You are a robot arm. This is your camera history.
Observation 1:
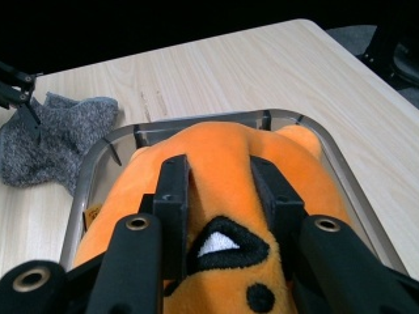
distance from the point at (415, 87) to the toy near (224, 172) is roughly 1698 mm
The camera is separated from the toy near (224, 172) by 92 mm.
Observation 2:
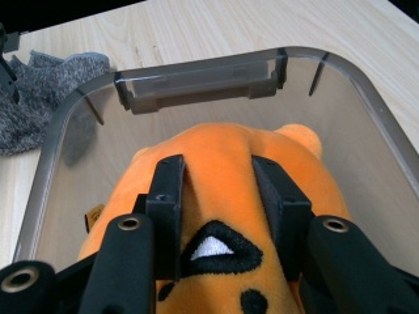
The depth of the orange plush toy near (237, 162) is 95 mm.
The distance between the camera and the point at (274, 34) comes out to 374 mm.
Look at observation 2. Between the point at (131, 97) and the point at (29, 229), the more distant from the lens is the point at (131, 97).
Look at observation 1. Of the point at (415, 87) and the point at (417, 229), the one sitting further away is the point at (415, 87).
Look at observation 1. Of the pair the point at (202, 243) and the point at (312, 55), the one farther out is the point at (312, 55).
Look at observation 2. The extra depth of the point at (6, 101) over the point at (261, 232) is 195 mm.
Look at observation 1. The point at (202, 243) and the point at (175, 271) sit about 10 mm from each other.
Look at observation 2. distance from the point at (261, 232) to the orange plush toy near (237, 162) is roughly 26 mm
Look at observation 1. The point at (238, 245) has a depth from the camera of 74 mm.
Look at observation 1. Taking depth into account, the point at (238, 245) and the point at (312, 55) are 469 mm apart.
